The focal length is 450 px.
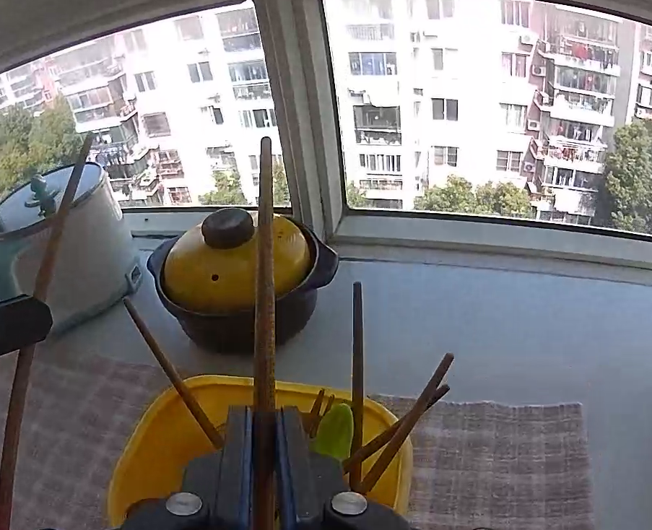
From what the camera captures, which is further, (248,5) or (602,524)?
(248,5)

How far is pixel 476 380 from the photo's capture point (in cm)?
39.2

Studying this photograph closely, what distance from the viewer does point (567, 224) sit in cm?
52.9

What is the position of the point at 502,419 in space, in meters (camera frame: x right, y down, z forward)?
(0.159, 0.130, 0.352)

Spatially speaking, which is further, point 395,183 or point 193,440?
point 395,183

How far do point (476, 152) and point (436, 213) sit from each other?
10.0cm

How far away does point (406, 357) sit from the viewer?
1.380 feet

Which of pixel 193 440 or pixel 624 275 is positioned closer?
pixel 193 440

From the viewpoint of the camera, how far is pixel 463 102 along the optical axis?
0.468m

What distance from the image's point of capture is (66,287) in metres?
0.450

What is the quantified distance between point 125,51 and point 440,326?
1.650 feet

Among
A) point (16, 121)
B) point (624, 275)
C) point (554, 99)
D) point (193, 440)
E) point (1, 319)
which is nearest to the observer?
point (1, 319)

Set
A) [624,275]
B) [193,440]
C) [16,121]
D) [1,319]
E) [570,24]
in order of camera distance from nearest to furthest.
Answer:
1. [1,319]
2. [193,440]
3. [570,24]
4. [624,275]
5. [16,121]

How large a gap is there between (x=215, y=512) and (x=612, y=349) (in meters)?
0.469

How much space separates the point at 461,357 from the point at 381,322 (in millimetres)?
93

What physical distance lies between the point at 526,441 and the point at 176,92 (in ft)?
1.801

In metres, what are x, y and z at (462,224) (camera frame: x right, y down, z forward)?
(0.176, -0.053, 0.553)

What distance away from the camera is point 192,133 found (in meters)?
0.555

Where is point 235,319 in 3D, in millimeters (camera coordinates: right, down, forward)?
(-78, 47, 379)

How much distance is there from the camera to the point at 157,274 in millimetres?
430

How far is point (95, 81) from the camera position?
0.517 m

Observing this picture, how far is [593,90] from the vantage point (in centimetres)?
41.6

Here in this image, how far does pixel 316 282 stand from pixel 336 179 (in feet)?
0.614
